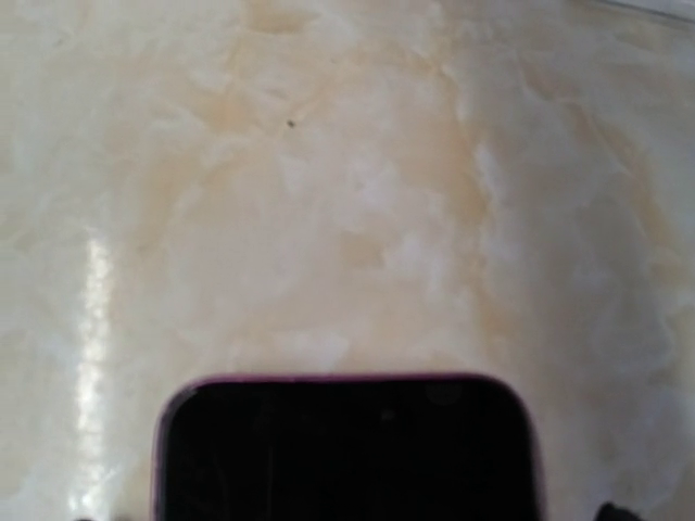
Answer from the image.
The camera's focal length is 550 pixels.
The z-distance from the camera to point (494, 288) is 12 cm.
Point (100, 429) appears at a camera distance of 10 cm.
The distance from the camera to point (232, 244) comes out to 12 cm.
Along the viewing axis, point (441, 71) lies beyond point (298, 219) by 2 cm.
As far as I can tell, point (240, 368) is 11 cm from the camera.
Along the camera's viewing axis, point (604, 428) is 11 cm out.
The straight-line distance between point (494, 288) and point (240, 368) is 6 cm.
